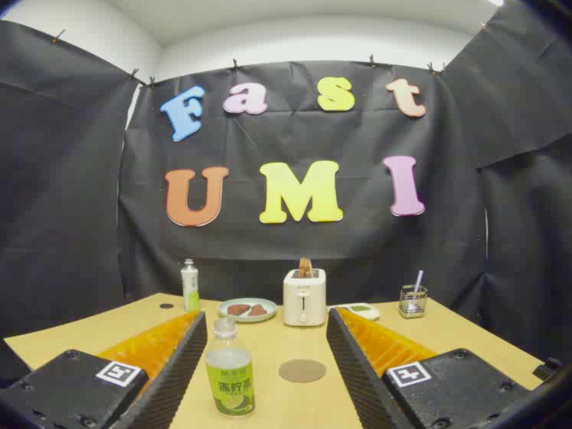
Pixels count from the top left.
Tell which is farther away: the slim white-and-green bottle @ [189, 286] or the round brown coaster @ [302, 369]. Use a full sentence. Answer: Of the slim white-and-green bottle @ [189, 286] and the round brown coaster @ [302, 369], the camera is farther from the slim white-and-green bottle.
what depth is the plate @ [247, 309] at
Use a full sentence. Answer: The distance between the lens and the plate @ [247, 309] is 76.9cm.
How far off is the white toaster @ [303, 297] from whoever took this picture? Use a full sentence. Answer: The distance between the lens and the white toaster @ [303, 297] is 65.4cm.
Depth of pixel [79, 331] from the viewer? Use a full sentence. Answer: From the viewpoint of this photo, pixel [79, 331] is 39.0cm away.
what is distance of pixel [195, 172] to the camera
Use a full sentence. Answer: The camera depth at pixel [195, 172] is 106.8cm.
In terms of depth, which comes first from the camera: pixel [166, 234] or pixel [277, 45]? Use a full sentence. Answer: Of pixel [277, 45] and pixel [166, 234], the one nearer the lens is pixel [166, 234].
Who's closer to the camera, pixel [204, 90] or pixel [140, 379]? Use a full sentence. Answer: The nearer to the camera, of pixel [204, 90] and pixel [140, 379], is pixel [140, 379].
